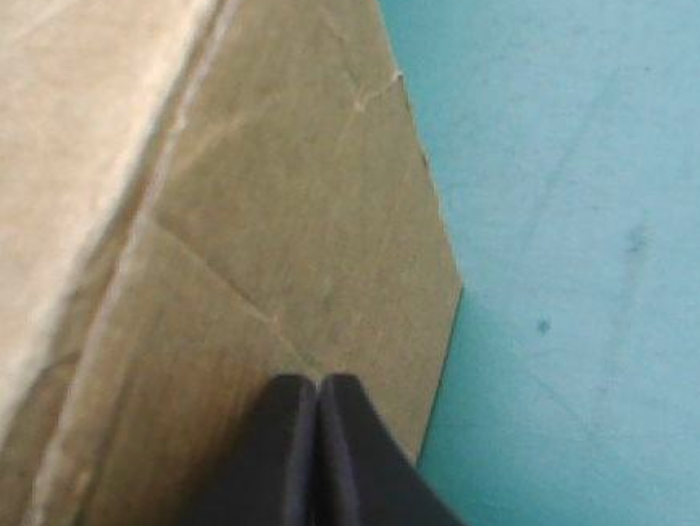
- Say which is nearer to the lens: the surface at (433, 438) or the surface at (249, 110).
- The nearer to the camera, of the surface at (433, 438) and the surface at (249, 110), is the surface at (249, 110).
- Let me check the distance from the surface at (4, 10) to the surface at (142, 279).
- Measured in 3D, the distance from the surface at (4, 10) to the surface at (142, 279) is 1.5 inches.
- Tell me the distance between the surface at (249, 110) and the surface at (362, 247).
- Straight-line distance, the surface at (249, 110) to the surface at (362, 247): 2.3 inches.
- Is the gap between the camera and the surface at (534, 436) smaller than 8 inches?
- no
- Measure how far the surface at (433, 438) and the surface at (534, 436) are from each other.
- The straight-line distance between the surface at (433, 438) and the surface at (534, 436) is 1.2 inches.
- what is distance of the surface at (144, 318) to the camera
- The camera is separated from the surface at (144, 318) by 3.2 inches.
- Let me know the depth of the surface at (142, 279).
- The distance between the camera and the surface at (142, 279) comes out to 3.2 inches.
- Which of the surface at (4, 10) or the surface at (362, 247) is the shorter distance from the camera?
- Looking at the surface at (4, 10) and the surface at (362, 247), what sits nearer the lens is the surface at (4, 10).
